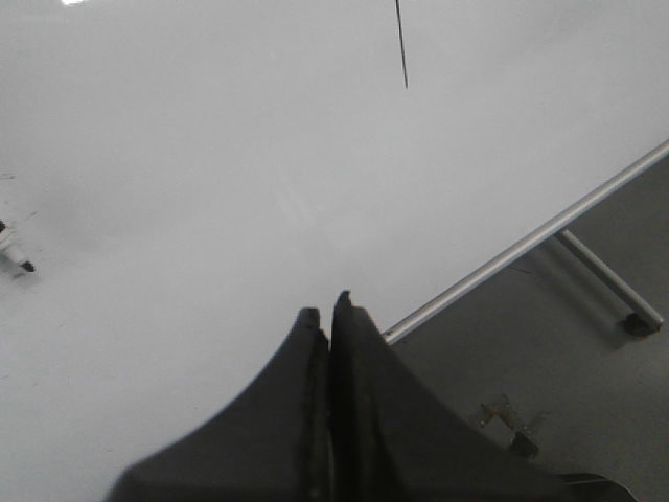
(1) How much is the distance from the surface at x=122, y=293 to the surface at x=341, y=307? Give it in m. Just the number.
Solution: 0.281
(2) What depth would a depth sensor at the camera report for the surface at x=406, y=448? Give it in m. Just the number.
Solution: 0.066
(3) Taking 0.1m as the threshold, is the surface at x=183, y=97 beyond it from the camera?
Solution: yes
(4) Now find how far the surface at x=183, y=97 is from the surface at x=406, y=448. Give it in m. Just the number.
Solution: 0.310
(5) From where this photo was taken, how far away is the surface at x=119, y=354? Give it in m. Just the number.
Solution: 0.371
(6) Of the surface at x=341, y=307 and the surface at x=3, y=32, which has the smaller depth?
Solution: surface at x=341, y=307
(7) Find the distance between the surface at x=615, y=151 and the camera. Give it in m. Just the number.
Solution: 0.548
